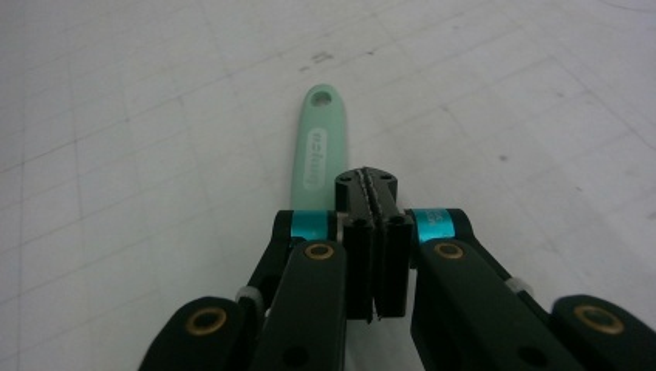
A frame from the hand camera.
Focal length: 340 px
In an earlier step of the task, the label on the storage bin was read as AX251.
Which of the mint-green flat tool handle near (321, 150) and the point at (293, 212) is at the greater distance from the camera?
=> mint-green flat tool handle near (321, 150)
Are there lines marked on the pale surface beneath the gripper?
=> Yes, there are faint lines.
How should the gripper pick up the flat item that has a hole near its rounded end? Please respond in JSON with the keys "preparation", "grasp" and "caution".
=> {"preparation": "Open the jaws and align them with the two long sides of the item.", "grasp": "Close gently across the narrow width of the item.", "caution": "Approach the surface slowly, as the item lies flat and the fingertips could strike the surface."}
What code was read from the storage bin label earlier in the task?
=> The code read from the storage bin label was AX251.
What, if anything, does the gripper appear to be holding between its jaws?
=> The gripper does not appear to be holding anything, as its jaws are closed together.
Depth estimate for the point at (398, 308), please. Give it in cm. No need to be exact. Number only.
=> 8
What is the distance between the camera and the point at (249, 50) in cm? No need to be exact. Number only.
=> 15
